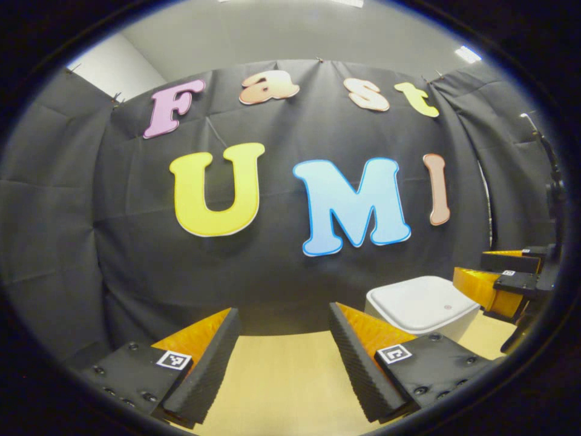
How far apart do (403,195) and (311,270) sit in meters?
0.451

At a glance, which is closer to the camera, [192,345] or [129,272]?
[192,345]

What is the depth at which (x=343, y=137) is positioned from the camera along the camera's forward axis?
2.144 feet

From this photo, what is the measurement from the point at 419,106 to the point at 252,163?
36.40 inches

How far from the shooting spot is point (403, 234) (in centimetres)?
60.6

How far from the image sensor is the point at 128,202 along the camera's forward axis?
584 millimetres

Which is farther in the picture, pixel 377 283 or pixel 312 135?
pixel 312 135

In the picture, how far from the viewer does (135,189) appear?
1.945 ft

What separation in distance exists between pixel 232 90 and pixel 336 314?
3.203 ft

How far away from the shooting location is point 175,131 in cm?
63.7

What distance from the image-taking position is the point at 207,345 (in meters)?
0.079

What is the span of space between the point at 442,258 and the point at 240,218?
831 millimetres

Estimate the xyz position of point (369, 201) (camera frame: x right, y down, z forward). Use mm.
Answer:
(268, -65, 617)

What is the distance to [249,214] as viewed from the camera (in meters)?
0.604

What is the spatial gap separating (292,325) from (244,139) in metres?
0.787

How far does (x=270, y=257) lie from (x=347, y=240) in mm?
256

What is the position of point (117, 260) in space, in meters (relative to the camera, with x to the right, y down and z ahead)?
(-0.732, 0.199, 0.558)

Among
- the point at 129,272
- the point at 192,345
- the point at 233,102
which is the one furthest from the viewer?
the point at 233,102

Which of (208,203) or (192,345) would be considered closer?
(192,345)

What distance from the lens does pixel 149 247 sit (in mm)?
581

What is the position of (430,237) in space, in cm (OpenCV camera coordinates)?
(55.3, 8.3, 61.9)

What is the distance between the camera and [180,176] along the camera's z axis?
60.8 cm

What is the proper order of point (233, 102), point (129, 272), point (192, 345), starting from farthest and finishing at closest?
point (233, 102) > point (129, 272) > point (192, 345)
